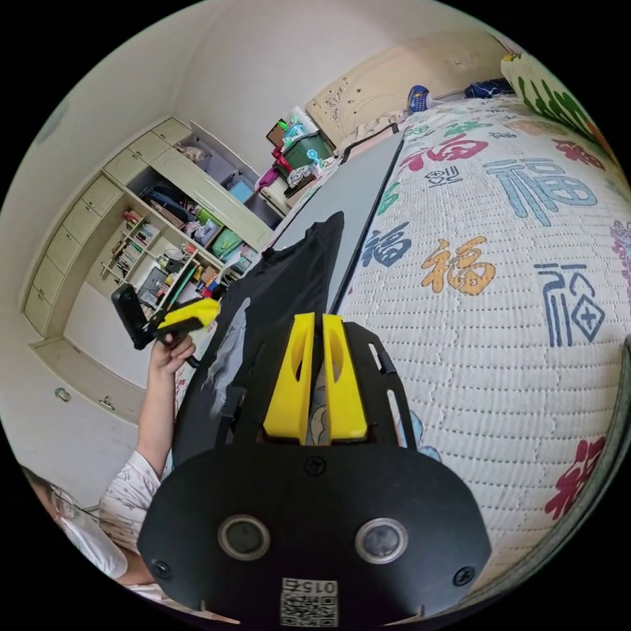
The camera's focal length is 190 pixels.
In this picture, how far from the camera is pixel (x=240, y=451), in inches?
approximately 1.8 inches
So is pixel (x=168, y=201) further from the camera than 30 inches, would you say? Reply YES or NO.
YES
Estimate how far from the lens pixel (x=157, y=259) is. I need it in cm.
approximately 235.4 centimetres
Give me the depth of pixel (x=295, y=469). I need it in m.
approximately 0.042 metres
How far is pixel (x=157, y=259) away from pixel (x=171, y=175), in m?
approximately 1.345 metres
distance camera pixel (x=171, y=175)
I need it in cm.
approximately 187.8 centimetres
